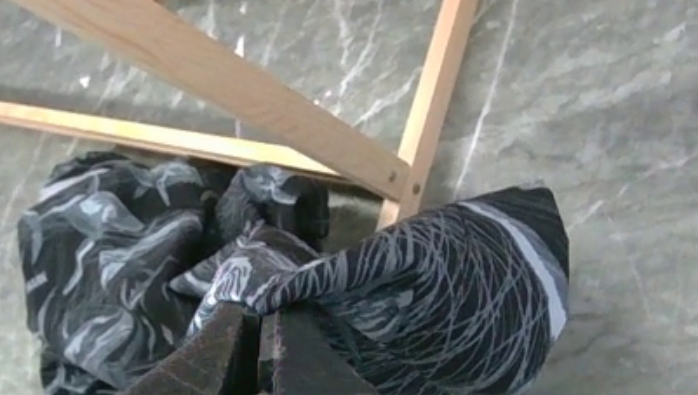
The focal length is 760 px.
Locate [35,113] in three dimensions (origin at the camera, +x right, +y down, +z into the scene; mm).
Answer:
(-266, -71, 623)

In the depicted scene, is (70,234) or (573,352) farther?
(70,234)

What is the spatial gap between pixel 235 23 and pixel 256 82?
284mm

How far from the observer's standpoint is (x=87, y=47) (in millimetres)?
685

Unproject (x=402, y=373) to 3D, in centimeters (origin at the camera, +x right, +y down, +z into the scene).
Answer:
(1.2, 4.0, 17.3)

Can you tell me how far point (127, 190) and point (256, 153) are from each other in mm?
106

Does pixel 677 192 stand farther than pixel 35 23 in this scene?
No

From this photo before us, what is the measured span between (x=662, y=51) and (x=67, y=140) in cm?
49.1

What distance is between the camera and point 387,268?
164 millimetres

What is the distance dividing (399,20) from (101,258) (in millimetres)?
260

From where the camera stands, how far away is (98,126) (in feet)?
1.896

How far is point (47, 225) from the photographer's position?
54.0cm

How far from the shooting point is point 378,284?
16.3 cm

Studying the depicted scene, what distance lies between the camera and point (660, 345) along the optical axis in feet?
1.283

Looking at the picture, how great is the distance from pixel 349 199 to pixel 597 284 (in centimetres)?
16.7

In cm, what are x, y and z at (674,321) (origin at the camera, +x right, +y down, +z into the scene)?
(16.4, 6.2, 39.1)

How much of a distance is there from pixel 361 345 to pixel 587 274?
0.283 metres

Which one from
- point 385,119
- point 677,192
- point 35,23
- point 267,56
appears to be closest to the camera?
point 677,192

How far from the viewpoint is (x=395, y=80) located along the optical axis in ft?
1.666

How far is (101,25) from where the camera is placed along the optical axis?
0.258 metres

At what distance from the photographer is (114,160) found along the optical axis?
56.6 centimetres

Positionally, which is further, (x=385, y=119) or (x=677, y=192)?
(x=385, y=119)

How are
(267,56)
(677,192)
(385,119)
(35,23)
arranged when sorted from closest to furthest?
(677,192), (385,119), (267,56), (35,23)
